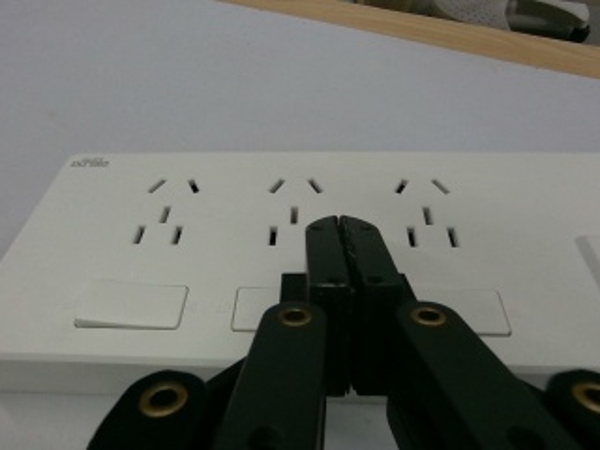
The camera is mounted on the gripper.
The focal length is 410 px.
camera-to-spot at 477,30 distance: 320 millimetres
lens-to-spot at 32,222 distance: 139 millimetres
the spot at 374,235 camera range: 93 millimetres
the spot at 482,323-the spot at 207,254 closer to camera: The spot at 482,323
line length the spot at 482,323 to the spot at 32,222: 145 millimetres
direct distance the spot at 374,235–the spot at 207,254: 57 millimetres
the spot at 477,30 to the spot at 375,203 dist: 260 millimetres
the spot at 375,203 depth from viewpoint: 138 millimetres
